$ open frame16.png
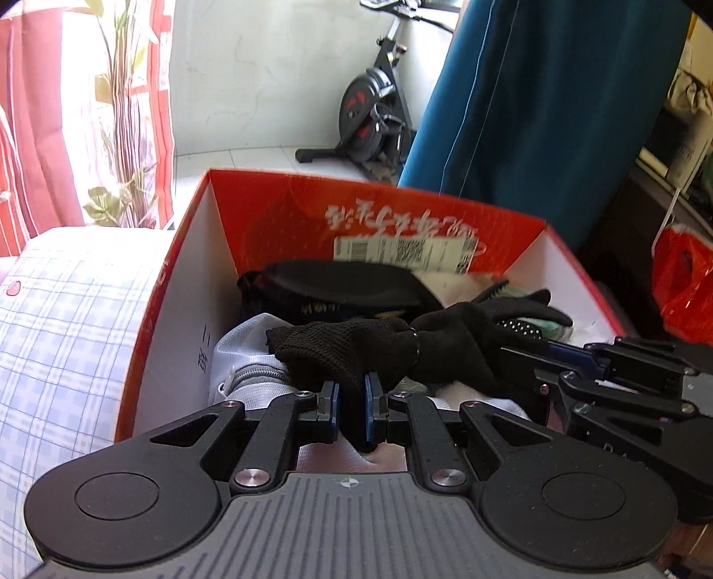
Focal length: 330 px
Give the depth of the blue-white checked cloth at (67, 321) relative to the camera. Roughly 23.5 centimetres from the viewpoint.
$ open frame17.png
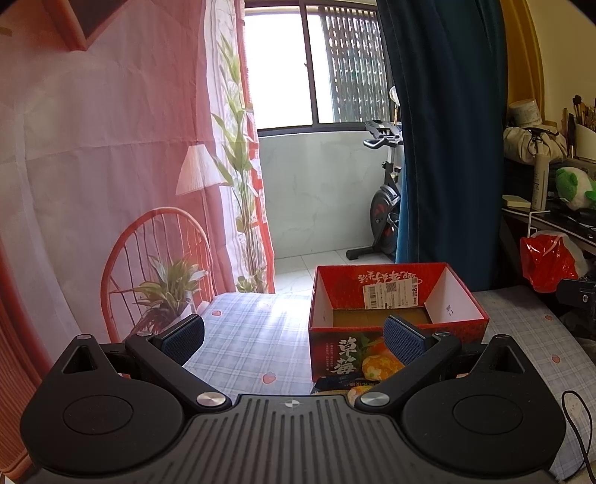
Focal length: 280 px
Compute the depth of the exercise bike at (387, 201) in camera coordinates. 182.0 centimetres from the camera.
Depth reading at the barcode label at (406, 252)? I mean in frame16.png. The camera is 28.5 centimetres from the barcode label at (406, 252).
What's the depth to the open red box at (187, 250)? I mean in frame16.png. The camera is 17.0 centimetres from the open red box at (187, 250).
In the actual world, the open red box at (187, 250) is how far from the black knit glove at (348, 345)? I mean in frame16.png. The distance is about 10.4 centimetres.
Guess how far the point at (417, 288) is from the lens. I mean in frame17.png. Roughly 60.0 centimetres.
